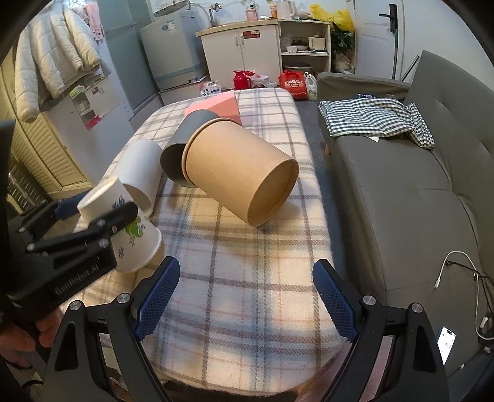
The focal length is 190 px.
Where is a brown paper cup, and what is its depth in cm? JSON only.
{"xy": [239, 169], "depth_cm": 15.0}
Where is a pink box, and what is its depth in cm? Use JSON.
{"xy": [222, 104], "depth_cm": 28.5}
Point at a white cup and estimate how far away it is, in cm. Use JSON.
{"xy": [138, 242], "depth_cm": 15.9}
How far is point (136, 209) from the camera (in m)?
0.15
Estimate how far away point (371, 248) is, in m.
0.38
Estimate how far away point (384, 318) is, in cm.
5.4
